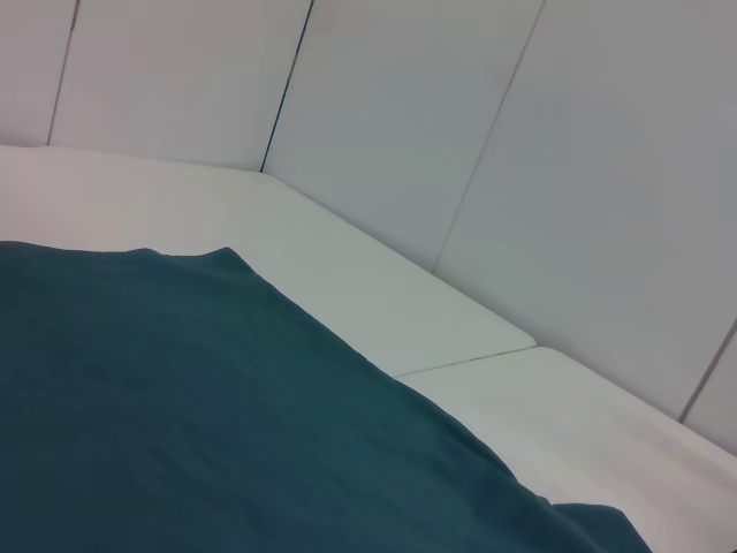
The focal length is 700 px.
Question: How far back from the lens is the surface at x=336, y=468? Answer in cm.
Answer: 48.1 cm.

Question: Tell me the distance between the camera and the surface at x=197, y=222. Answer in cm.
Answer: 84.8 cm.

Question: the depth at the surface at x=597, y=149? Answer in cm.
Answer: 86.2 cm.

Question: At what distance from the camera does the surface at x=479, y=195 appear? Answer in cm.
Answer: 96.5 cm.

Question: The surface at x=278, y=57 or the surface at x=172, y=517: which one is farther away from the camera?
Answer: The surface at x=278, y=57.

